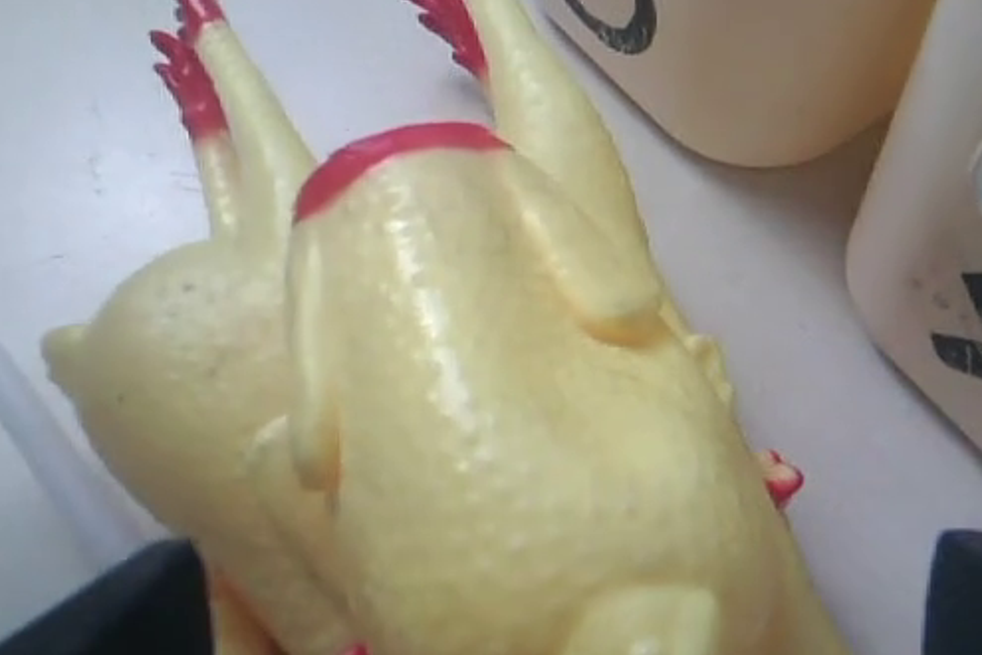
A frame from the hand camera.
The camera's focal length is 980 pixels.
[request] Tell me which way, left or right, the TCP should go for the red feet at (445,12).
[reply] Left, I think.
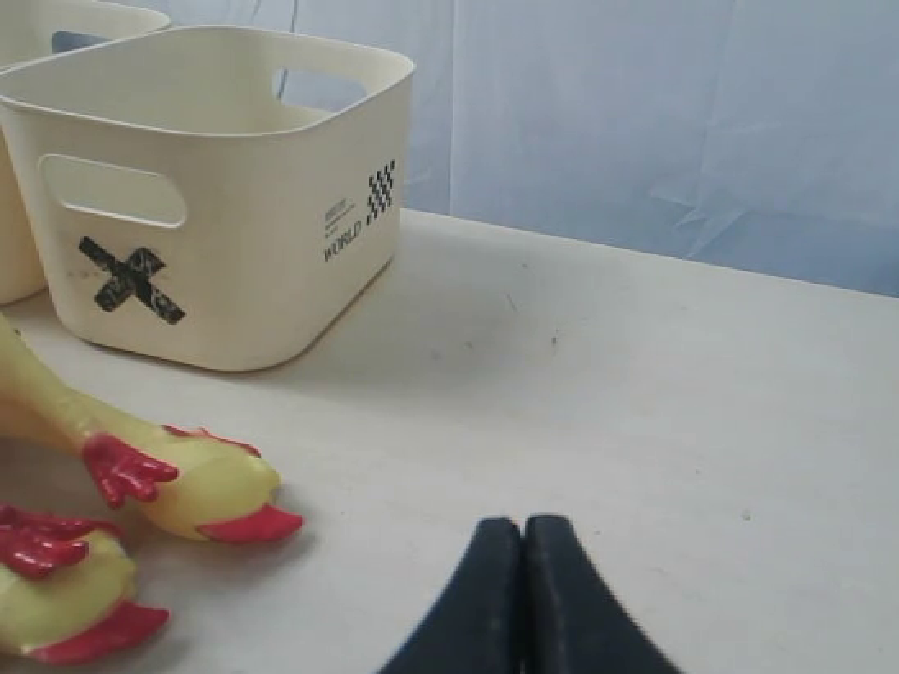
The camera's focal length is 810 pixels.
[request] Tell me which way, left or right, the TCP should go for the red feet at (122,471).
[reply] Left, I think.
